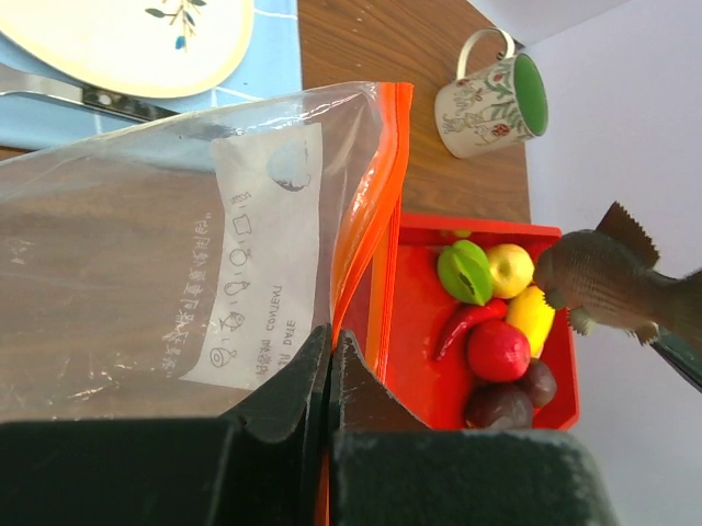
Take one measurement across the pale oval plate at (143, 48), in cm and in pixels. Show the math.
Actual span ≈ 15.4 cm
Edge pixels: (24, 49), (246, 49)
Span in pixels = 246 - 24 = 222 px
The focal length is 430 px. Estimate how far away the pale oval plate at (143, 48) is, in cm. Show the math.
Distance = focal length × actual span / span in pixels = 430 × 15.4 / 222 = 29.8 cm
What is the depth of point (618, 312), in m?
0.271
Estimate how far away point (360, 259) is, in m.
0.132
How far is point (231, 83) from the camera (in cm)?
34.4
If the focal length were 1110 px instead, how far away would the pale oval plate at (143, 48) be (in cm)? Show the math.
Distance = focal length × actual span / span in pixels = 1110 × 15.4 / 222 = 77.0 cm
